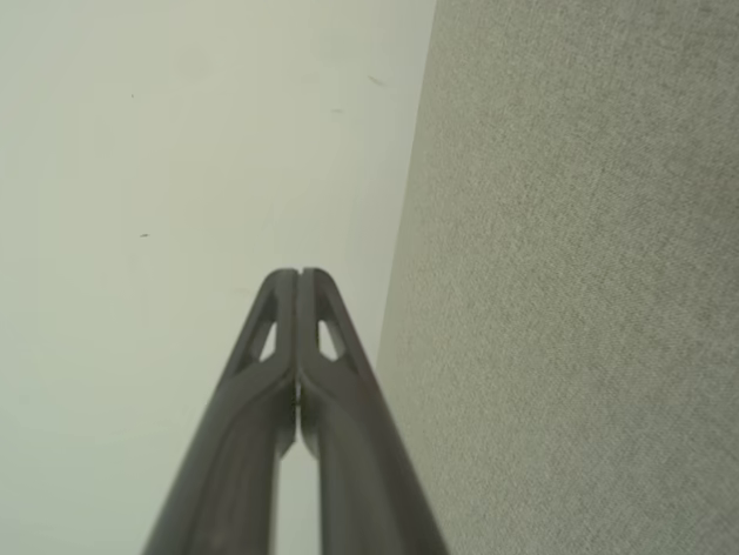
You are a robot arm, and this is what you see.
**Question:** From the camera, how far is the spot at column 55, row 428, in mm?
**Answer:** 644

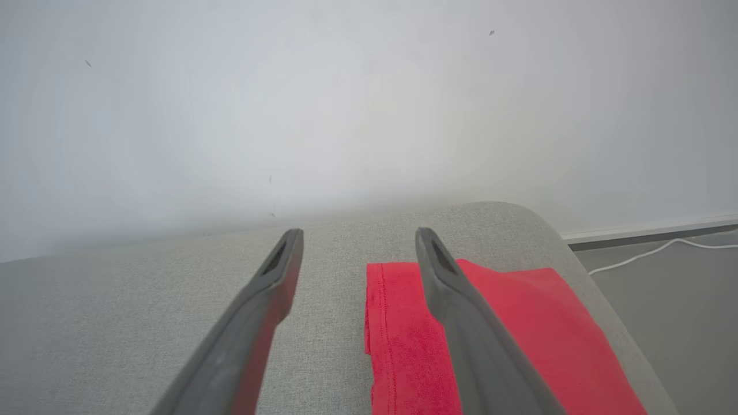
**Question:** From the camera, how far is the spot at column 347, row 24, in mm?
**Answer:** 348

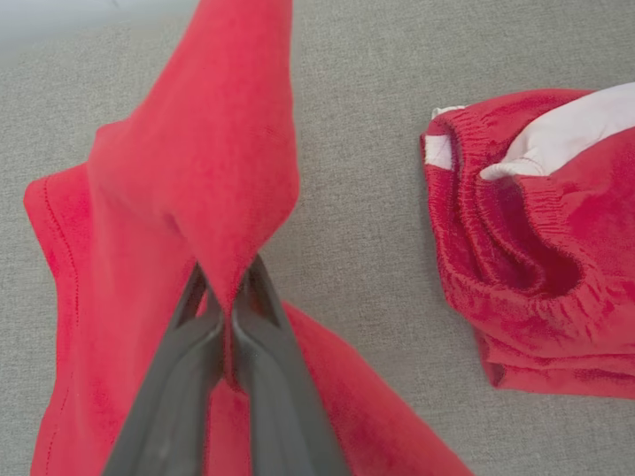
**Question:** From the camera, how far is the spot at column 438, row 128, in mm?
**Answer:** 236

